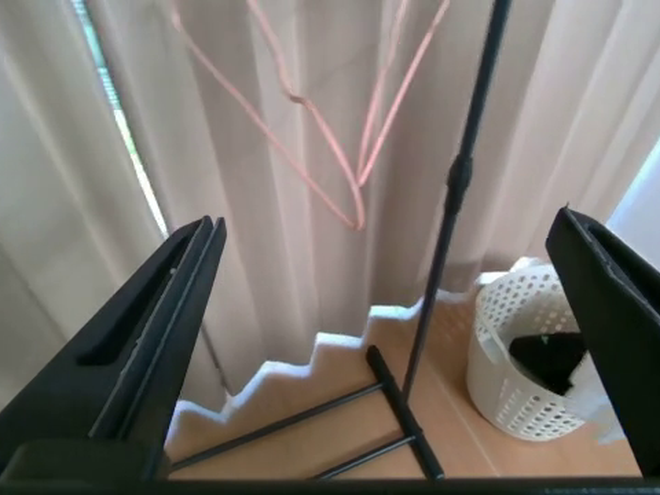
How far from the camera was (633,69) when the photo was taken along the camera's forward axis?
103.6 cm

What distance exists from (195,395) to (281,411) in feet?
0.772

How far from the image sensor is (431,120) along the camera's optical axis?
930 millimetres

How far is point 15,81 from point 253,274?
0.573 metres

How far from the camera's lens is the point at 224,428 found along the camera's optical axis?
4.065 ft

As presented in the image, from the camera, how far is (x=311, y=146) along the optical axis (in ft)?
2.889

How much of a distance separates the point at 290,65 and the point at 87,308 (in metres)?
0.595

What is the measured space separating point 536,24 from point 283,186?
575mm

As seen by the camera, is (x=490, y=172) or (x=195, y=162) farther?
(x=490, y=172)

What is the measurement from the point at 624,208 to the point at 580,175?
0.413 meters

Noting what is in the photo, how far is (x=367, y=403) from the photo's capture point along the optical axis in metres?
1.271

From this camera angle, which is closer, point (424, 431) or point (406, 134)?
point (406, 134)

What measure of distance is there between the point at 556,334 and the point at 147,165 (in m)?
1.177

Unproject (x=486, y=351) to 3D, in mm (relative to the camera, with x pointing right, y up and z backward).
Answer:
(367, -244, -1042)

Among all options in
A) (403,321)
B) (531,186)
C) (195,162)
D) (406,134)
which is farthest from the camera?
(403,321)

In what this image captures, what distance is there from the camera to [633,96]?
111.1 cm

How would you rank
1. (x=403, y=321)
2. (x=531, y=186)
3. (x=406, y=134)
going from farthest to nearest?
(x=403, y=321)
(x=531, y=186)
(x=406, y=134)

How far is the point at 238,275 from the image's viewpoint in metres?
1.023

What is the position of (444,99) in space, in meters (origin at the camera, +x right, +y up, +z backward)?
(0.231, 0.297, -0.893)

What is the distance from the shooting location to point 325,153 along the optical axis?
89.4 centimetres

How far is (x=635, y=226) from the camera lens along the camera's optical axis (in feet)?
4.939

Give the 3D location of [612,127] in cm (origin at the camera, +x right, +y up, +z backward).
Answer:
(76.0, 32.4, -116.9)

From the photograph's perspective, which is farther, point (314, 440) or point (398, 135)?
point (314, 440)
